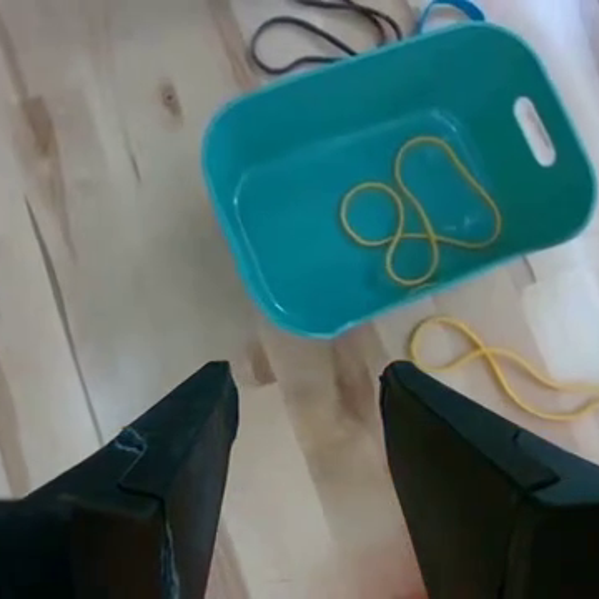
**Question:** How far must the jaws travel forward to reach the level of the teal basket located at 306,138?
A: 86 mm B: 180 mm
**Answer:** B

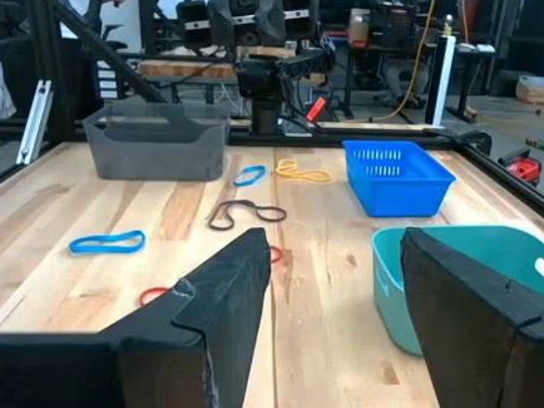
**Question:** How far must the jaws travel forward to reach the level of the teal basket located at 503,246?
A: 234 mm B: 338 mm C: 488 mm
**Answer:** A

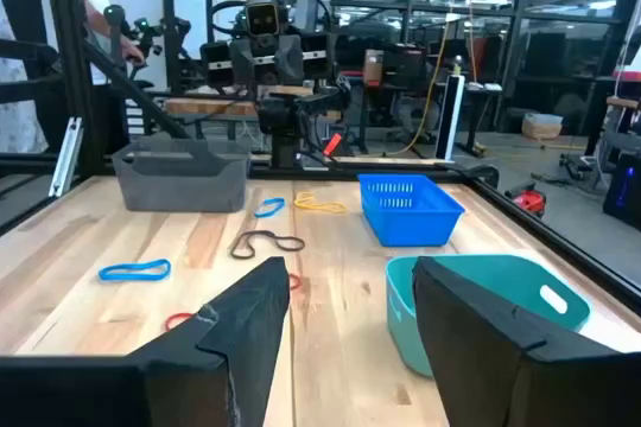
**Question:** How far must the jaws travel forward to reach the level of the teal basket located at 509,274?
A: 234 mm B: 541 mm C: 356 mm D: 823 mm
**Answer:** A

